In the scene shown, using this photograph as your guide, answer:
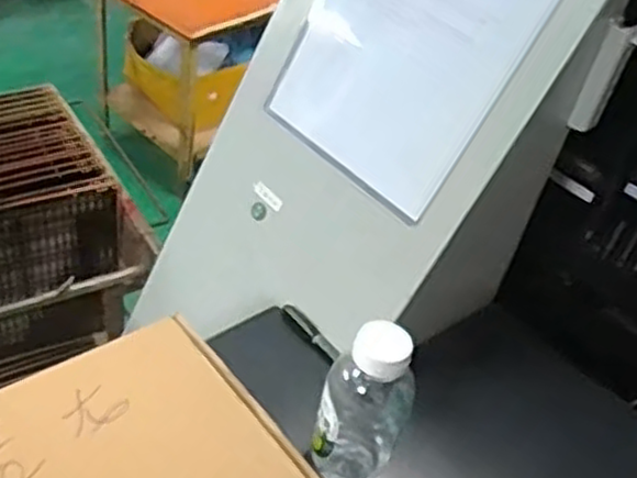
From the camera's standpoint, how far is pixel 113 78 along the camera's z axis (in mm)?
2306

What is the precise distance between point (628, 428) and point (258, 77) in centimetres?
49.4

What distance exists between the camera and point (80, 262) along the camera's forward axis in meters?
1.00

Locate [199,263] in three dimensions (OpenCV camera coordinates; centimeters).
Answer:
(-13.8, 2.8, 86.6)

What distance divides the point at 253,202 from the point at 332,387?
0.28 m

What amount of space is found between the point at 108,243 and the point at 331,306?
0.39 metres

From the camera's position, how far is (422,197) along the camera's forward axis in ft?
2.30

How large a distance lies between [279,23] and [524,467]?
0.48 m

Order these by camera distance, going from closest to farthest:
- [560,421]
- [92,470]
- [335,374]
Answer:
[92,470] < [335,374] < [560,421]

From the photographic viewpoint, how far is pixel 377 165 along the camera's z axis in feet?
2.41

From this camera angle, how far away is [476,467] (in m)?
0.69

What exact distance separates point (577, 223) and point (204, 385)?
46.2cm

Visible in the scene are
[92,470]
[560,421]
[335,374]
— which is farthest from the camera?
[560,421]

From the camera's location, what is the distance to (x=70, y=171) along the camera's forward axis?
0.95m

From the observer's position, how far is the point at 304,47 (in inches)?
30.84

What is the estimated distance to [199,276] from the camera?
0.86m

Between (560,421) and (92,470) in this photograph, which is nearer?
(92,470)

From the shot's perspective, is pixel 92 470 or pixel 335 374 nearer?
pixel 92 470

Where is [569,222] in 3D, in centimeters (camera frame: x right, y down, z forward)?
(25.6, -1.5, 86.9)

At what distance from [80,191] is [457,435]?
0.53 m

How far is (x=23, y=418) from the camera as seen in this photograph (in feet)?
1.80

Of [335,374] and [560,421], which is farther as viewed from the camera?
[560,421]

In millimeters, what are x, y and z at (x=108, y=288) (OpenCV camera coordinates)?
(-273, 64, 966)
